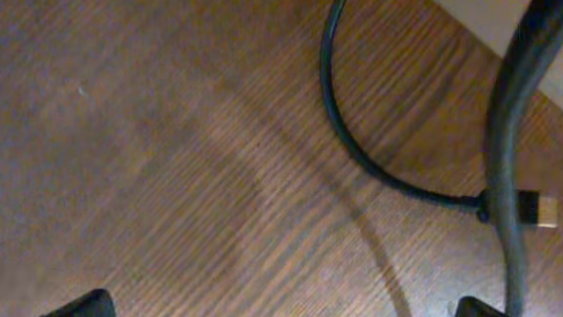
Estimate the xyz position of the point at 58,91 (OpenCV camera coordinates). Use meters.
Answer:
(-0.110, -0.033, 0.189)

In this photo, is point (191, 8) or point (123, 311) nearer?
point (123, 311)

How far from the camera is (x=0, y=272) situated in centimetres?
17.6

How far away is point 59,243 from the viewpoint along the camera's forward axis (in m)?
0.18

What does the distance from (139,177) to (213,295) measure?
0.07 m

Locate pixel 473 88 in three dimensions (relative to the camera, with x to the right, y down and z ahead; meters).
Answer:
(0.095, -0.034, 0.186)

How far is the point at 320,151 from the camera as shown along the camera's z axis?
0.18m

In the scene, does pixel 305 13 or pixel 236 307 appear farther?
pixel 305 13

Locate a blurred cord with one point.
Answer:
(517,95)

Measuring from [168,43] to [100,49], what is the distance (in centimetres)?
3.4

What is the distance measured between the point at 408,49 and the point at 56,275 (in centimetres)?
20.2

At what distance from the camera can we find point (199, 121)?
0.18 meters

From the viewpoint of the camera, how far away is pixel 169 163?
18.2 centimetres

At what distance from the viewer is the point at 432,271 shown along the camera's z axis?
0.567 feet

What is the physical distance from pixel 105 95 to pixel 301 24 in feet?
0.34

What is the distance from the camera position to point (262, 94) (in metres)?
0.19

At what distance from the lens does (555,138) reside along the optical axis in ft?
0.59
